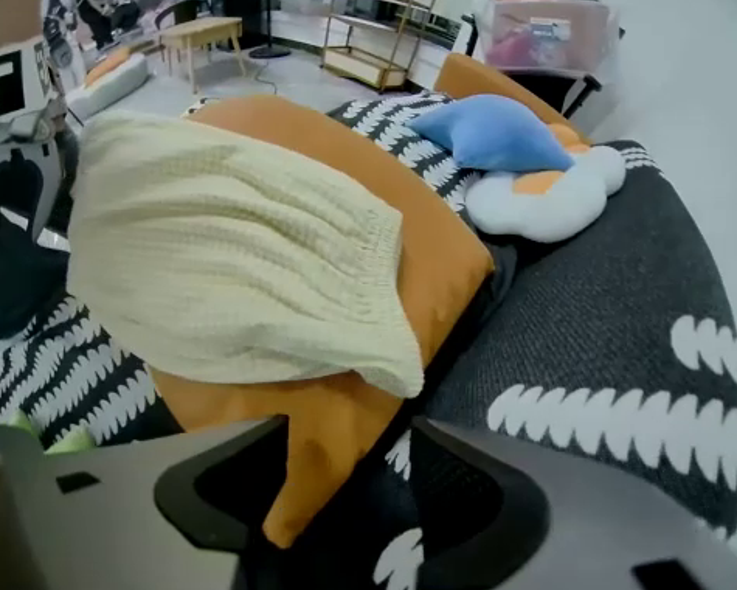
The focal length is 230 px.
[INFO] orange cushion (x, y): <456, 253>
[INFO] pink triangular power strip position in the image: Not visible
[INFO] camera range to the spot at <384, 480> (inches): 6.8
